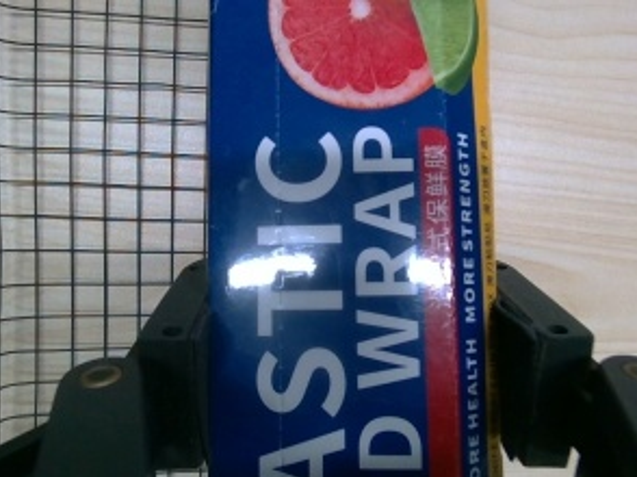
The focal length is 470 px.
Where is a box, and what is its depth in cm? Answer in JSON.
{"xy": [352, 211], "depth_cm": 8.1}
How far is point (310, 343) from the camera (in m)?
0.079
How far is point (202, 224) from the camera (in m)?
0.195
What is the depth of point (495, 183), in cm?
20.5
